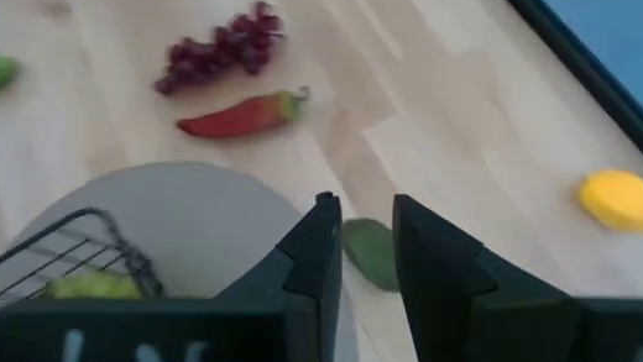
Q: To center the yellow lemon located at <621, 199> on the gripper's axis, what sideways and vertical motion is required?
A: right 10.2 inches, down 4.6 inches
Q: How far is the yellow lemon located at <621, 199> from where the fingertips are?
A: 14.1 inches
